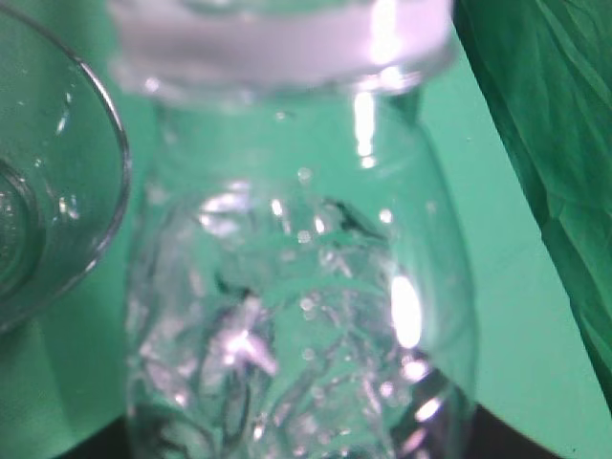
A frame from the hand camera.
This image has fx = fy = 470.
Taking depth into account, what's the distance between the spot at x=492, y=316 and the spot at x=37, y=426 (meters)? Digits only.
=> 0.260
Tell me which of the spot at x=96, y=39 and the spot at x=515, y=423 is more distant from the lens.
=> spot at x=515, y=423
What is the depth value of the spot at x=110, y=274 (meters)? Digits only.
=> 0.194
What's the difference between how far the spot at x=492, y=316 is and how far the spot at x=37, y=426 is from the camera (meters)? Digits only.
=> 0.148
